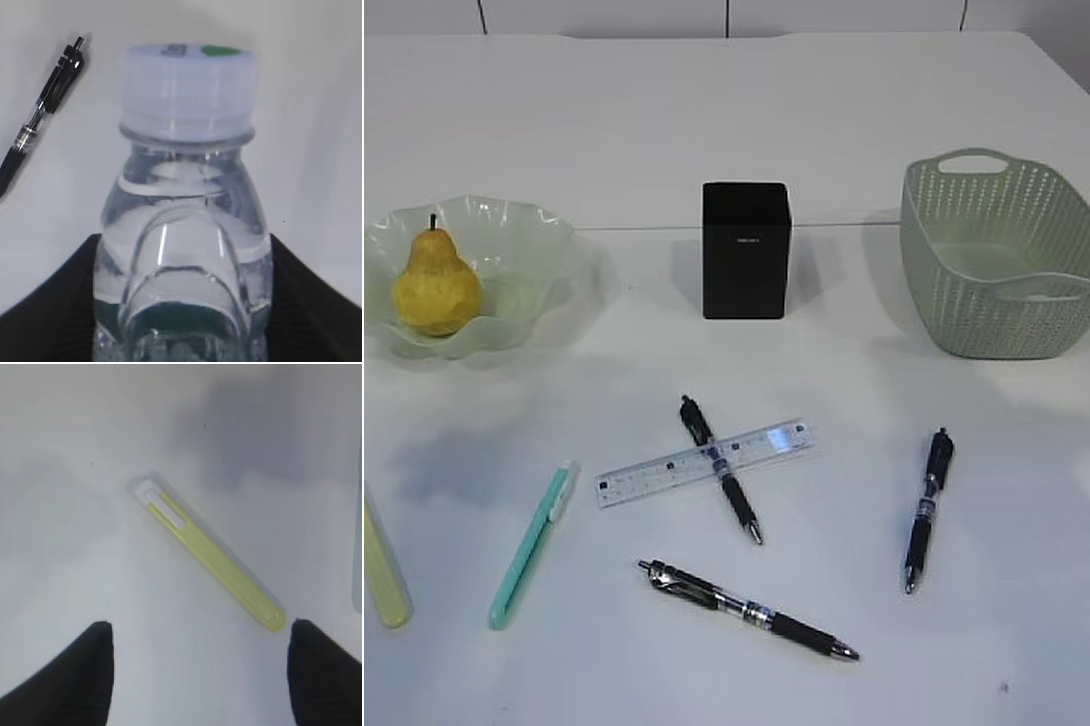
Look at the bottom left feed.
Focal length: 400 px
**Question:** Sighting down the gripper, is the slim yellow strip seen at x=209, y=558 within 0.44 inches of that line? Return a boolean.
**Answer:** false

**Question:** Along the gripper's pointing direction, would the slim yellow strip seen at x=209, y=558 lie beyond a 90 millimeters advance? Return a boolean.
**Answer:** true

